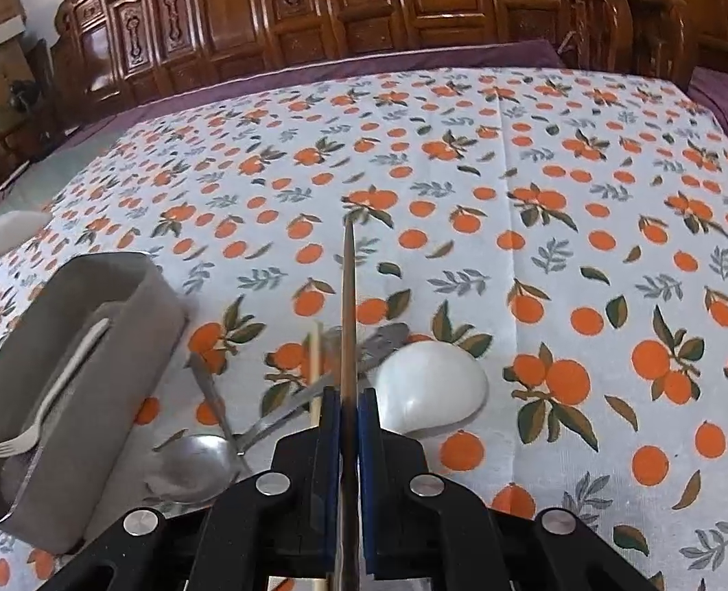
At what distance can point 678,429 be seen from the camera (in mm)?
165

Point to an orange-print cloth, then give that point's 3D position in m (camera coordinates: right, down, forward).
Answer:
[591, 262], at (0.153, -0.022, 0.255)

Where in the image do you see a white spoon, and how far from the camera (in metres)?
(428, 386), 0.197 metres

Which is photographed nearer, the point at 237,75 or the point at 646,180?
the point at 646,180

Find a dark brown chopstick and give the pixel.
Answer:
[346, 301]

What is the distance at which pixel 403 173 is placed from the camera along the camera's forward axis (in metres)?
0.372

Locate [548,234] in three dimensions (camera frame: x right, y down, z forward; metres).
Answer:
(0.133, -0.044, 0.282)

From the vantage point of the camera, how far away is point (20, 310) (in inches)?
14.13

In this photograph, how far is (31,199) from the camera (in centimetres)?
62.9

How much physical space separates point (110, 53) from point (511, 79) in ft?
5.514

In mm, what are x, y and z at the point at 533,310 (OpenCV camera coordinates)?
(101, 9, 239)

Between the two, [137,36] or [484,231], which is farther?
[137,36]

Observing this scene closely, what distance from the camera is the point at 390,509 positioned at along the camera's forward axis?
76 millimetres

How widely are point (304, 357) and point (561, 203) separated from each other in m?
0.228

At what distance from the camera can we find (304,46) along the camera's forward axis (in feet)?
3.836

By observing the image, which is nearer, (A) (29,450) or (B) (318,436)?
(B) (318,436)

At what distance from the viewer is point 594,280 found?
0.245m

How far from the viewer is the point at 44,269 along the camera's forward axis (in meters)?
0.406

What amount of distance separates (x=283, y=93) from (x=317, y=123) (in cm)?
19.1

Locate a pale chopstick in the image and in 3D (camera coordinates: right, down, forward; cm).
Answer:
(315,357), at (-2.8, 3.6, 24.2)

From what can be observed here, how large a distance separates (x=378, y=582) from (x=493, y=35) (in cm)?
127.1

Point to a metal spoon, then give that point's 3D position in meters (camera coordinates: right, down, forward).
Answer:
(191, 463), at (-0.095, 0.094, 0.208)
